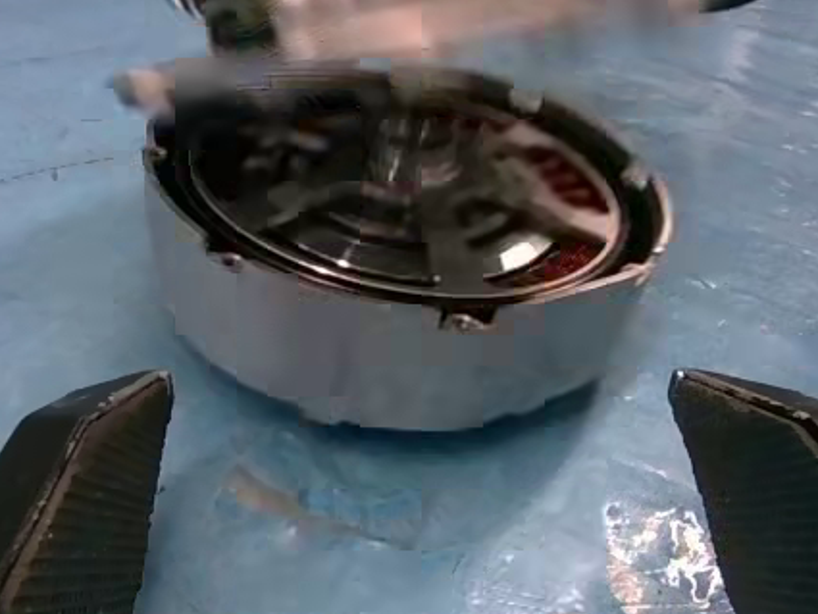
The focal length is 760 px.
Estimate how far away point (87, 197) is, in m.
0.19
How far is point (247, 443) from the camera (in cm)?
12.4
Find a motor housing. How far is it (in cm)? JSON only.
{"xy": [399, 307], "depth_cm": 10.2}
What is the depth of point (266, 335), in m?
0.11
